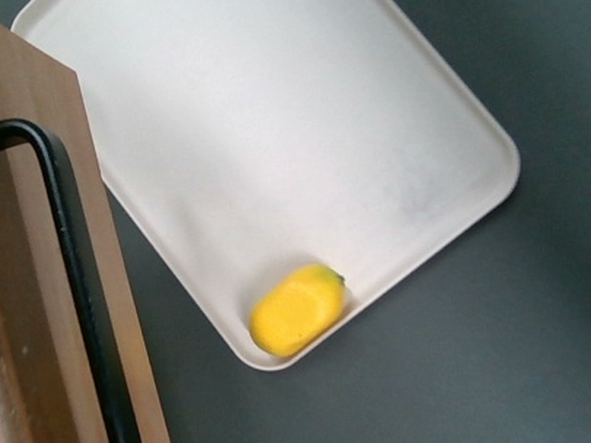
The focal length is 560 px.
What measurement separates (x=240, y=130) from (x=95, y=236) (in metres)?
0.248

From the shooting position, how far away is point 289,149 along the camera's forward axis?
462 millimetres

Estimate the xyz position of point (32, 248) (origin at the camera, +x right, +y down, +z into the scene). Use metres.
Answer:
(-0.091, 0.009, 0.192)

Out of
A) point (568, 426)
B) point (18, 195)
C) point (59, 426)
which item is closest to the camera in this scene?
point (59, 426)

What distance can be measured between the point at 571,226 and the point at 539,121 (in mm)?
82

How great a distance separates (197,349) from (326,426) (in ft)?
0.412

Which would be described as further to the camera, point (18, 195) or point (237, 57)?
point (237, 57)

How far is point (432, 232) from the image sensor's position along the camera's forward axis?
440mm

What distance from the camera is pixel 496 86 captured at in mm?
437

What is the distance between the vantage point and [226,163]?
47.0 centimetres

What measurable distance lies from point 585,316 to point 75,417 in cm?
37.6

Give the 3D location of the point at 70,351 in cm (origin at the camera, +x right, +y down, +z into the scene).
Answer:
(-8.0, 4.6, 19.3)

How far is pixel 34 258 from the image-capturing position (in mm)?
191

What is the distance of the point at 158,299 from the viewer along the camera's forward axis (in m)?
0.478

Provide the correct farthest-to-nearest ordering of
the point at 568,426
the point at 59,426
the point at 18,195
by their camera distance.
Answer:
the point at 568,426
the point at 18,195
the point at 59,426

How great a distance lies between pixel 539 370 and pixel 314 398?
175mm

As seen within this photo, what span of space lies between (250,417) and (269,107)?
0.848 ft

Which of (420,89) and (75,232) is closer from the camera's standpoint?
(75,232)

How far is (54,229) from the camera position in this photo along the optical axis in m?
0.206

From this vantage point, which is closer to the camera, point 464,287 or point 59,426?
point 59,426

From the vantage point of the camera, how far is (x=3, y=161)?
0.633ft

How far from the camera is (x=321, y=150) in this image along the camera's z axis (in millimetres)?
457

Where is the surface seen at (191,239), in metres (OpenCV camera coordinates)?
(-0.087, 0.016, 0.472)
